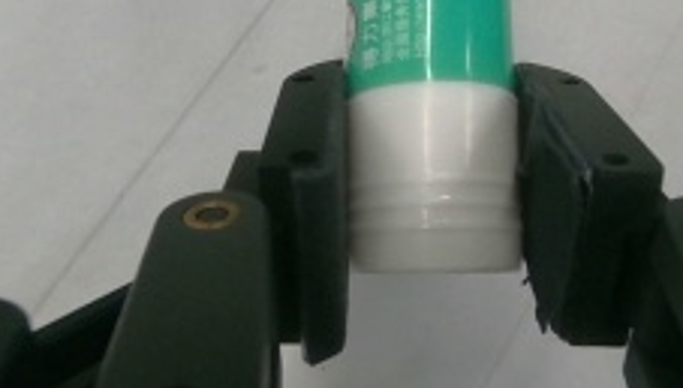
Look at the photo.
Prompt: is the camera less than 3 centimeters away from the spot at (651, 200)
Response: Nope

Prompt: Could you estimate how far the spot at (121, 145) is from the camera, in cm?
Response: Roughly 15.6 centimeters from the viewpoint.

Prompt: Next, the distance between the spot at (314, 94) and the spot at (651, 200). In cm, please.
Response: They're about 4.4 centimeters apart.

